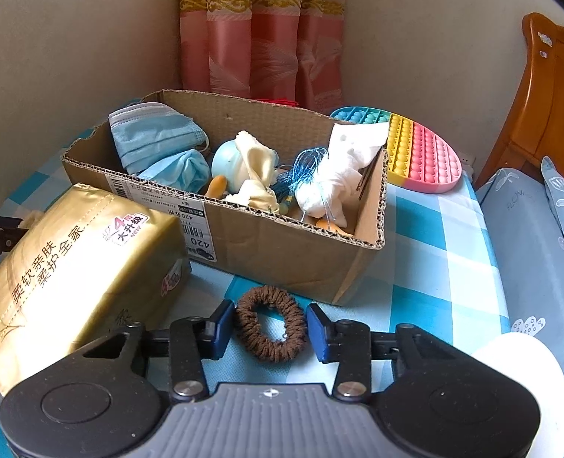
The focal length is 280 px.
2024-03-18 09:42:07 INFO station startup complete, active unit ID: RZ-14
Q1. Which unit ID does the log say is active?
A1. RZ-14

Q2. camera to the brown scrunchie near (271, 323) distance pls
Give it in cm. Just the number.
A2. 16.0

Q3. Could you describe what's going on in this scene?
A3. A black gripper is reaching toward a ring-shaped hair tie on a table with a blue and white checked cover. Behind it is a cardboard box holding a face mask and various small items, with a shiny gold package to the left. A multicoloured bumpy round toy, a chair and a curtain can be seen further back.

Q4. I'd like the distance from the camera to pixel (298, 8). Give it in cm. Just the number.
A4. 40.0

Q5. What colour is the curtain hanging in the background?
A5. Red, with a golden patterned top

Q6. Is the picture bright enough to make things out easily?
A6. Yes, the scene is evenly and brightly lit, so the objects are easy to make out.

